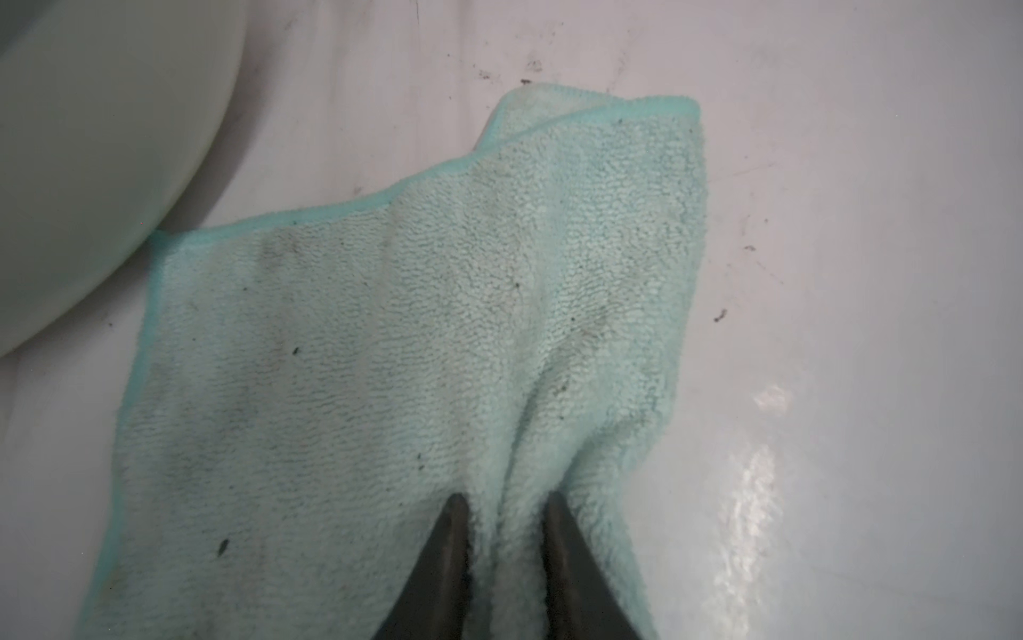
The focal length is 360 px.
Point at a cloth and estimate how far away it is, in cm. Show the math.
Position in the image: (387, 333)
Opposite edges: (135, 361), (678, 361)
Span in pixels = 678 - 135 = 543 px
Physical span ≈ 17.6 cm
Depth = focal length · physical span / span in pixels = 360 · 17.6 / 543 = 11.7 cm
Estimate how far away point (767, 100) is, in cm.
13.4
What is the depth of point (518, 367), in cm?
9.9
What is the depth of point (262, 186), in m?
0.143
